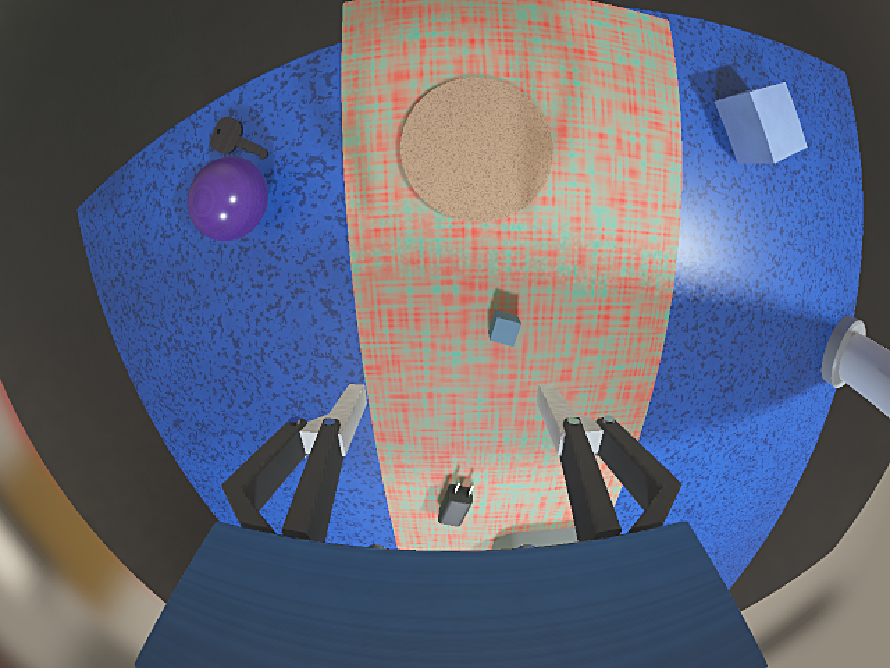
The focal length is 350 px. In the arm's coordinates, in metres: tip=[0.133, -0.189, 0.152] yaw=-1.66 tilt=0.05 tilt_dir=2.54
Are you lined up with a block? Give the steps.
Block: pixel (504, 327)
Going straight down, the gripper lands at: (454, 328)
Offset right in the image ≈ 0.033 m
Offset up in the image ≈ 0.007 m
Image right, in the arm's axes = (cos(yaw), sin(yaw)) = (cos(-1.66), sin(-1.66)) = (-0.089, -0.996)
Image up, in the arm's axes = (-sin(yaw), cos(yaw)) = (0.996, -0.089)
Move = offset right × image right + offset up × image up = 0.033 × (-0.089, -0.996) + 0.007 × (0.996, -0.089) = (0.004, -0.033) m
New position = tip + move = (0.133, -0.189) + (0.004, -0.033) = (0.137, -0.222) m
Distance to move = √(0.004² + (-0.033)²) = 0.033 m
Lined up (within 0.02 m)? 0.033 ≥ 0.02, so no
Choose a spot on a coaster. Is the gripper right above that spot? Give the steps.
Coaster: pixel (477, 149)
Going straight down, the gripper lands at: (454, 328)
Offset right in the image ≈ 0.014 m
Offset up in the image ≈ 0.120 m
Image right, in the arm's axes = (cos(yaw), sin(yaw)) = (cos(-1.66), sin(-1.66)) = (-0.089, -0.996)
Image up, in the arm's axes = (-sin(yaw), cos(yaw)) = (0.996, -0.089)
Move = offset right × image right + offset up × image up = 0.014 × (-0.089, -0.996) + 0.120 × (0.996, -0.089) = (0.118, -0.025) m
New position = tip + move = (0.133, -0.189) + (0.118, -0.025) = (0.251, -0.214) m
Distance to move = √(0.118² + (-0.025)²) = 0.121 m
Lined up (within 0.02 m)? 0.121 ≥ 0.02, so no
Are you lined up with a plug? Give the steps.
Plug: pixel (455, 504)
Going straight down, the gripper lands at: (454, 328)
Offset right in the image ≈ 0.002 m
Offset up in the image ≈ -0.155 m
Image right, in the arm's axes = (cos(yaw), sin(yaw)) = (cos(-1.66), sin(-1.66)) = (-0.089, -0.996)
Image up, in the arm's axes = (-sin(yaw), cos(yaw)) = (0.996, -0.089)
Move = offset right × image right + offset up × image up = 0.002 × (-0.089, -0.996) + (-0.155) × (0.996, -0.089) = (-0.155, 0.012) m
New position = tip + move = (0.133, -0.189) + (-0.155, 0.012) = (-0.022, -0.177) m
Distance to move = √((-0.155)² + 0.012²) = 0.155 m
Lined up (within 0.02 m)? 0.155 ≥ 0.02, so no
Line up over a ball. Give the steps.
Ball: pixel (227, 198)
Going straight down, the gripper lands at: (454, 328)
Offset right in the image ≈ -0.130 m
Offset up in the image ≈ 0.100 m
Image right, in the arm's axes = (cos(yaw), sin(yaw)) = (cos(-1.66), sin(-1.66)) = (-0.089, -0.996)
Image up, in the arm's axes = (-sin(yaw), cos(yaw)) = (0.996, -0.089)
Move = offset right × image right + offset up × image up = -0.130 × (-0.089, -0.996) + 0.100 × (0.996, -0.089) = (0.111, 0.121) m
New position = tip + move = (0.133, -0.189) + (0.111, 0.121) = (0.244, -0.068) m
Distance to move = √(0.111² + 0.121²) = 0.164 m
Already lined up (within 0.02 m)? 0.164 ≥ 0.02, so no
